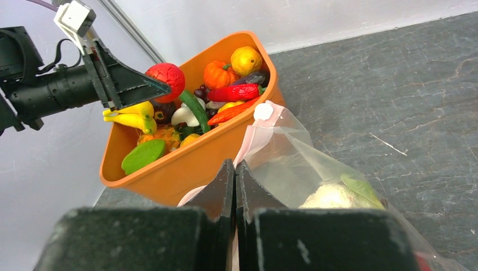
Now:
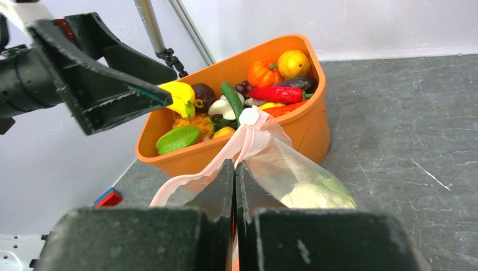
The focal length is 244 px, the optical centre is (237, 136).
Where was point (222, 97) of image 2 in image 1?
[183, 105]
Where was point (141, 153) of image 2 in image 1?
[106, 178]
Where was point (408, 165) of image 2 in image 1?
[368, 139]
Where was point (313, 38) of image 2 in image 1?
[262, 31]
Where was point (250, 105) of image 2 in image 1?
[212, 108]
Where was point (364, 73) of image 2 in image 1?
[316, 58]
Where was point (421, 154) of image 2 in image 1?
[378, 127]
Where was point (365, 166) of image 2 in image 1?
[330, 147]
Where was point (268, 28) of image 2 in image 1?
[217, 28]
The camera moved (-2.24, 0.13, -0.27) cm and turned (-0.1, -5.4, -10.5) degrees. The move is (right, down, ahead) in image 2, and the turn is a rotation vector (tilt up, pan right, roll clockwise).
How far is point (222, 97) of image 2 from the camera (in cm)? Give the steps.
Same point in image 1: (183, 105)
Lens distortion: small
Without the rotation = (183, 105) rotated by (0.1, 5.4, 10.5) degrees = (213, 98)
Parallax in x = 213 - 222 = -9 px, too small to triangulate
Depth ≈ 60.1 cm
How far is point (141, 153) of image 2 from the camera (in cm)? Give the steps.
Same point in image 1: (106, 178)
Lens distortion: small
Without the rotation = (106, 178) rotated by (0.1, 5.4, 10.5) degrees = (129, 154)
Parallax in x = 129 - 141 = -12 px
Pixels from centre = 129 - 237 = -108 px
Depth = (focal length * move right - pixels from centre * move ahead) / parallax = (244 * (-2.24) - (-108) * (-0.27)) / (-12) = (-546.56 - 29.16) / (-12) = -575.72 / (-12) = 48.0 cm
